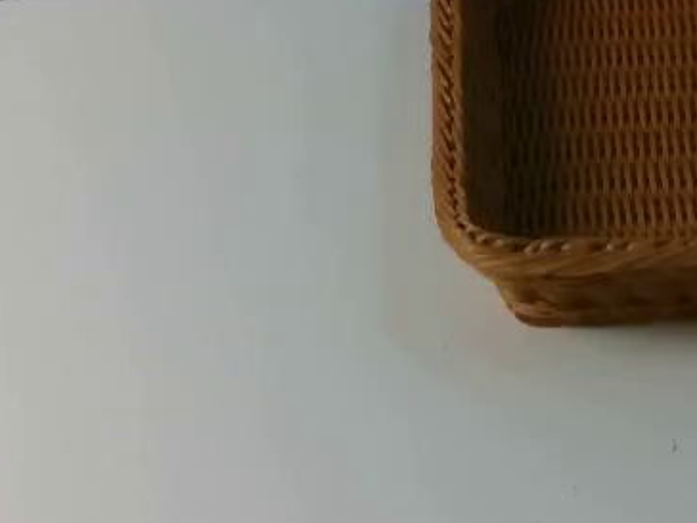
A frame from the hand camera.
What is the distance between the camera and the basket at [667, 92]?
60.5 centimeters
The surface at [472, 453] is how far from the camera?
47.7 centimeters
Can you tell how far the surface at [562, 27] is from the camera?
65.5 centimeters
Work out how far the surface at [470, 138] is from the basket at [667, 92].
13.8 centimeters
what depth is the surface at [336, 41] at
69.2 centimeters
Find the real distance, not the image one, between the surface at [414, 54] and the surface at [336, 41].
5.0 centimeters
